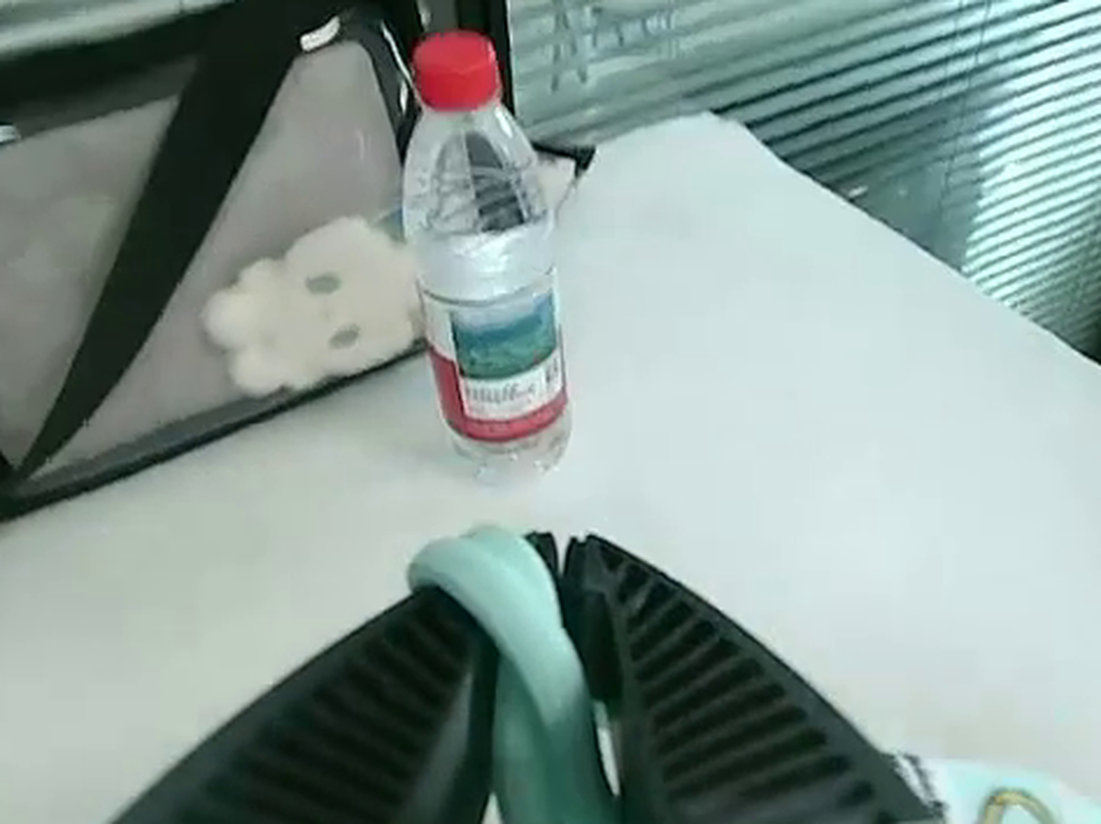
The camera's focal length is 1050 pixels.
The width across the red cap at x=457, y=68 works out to 0.032 meters.
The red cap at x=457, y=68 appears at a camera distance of 0.387 meters.
